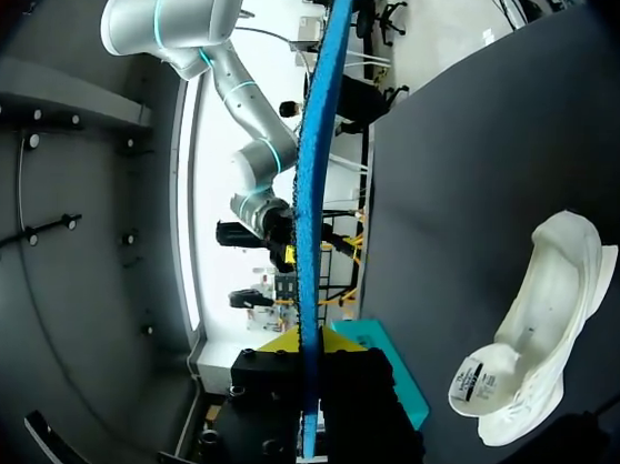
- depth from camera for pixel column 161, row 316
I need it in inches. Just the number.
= 117.6
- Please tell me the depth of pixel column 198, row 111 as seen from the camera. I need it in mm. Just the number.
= 2821
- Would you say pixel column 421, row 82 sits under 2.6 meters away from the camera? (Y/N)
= Y
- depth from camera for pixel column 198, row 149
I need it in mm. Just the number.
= 2946
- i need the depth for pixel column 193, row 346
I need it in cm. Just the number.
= 317.5
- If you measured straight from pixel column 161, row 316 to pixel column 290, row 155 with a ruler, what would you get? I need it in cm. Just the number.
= 369.2
